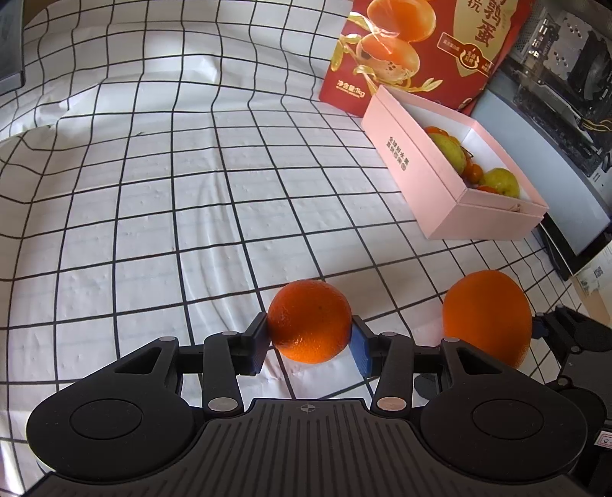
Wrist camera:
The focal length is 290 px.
Q1. Which direction, right or left in the image, do you nudge the big orange near (x=309, y=314) to move it farther from the tangerine near (x=485, y=307)?
A1. left

Q2. Laying a cloth over one half of the frame, right or left, which half leaves the pink box near (x=451, y=211) covered?
A2. right

Q3. For a narrow frame that holds only half the photo, right or left, which half should go in so the tangerine near (x=485, y=307) is excluded?
A3. left

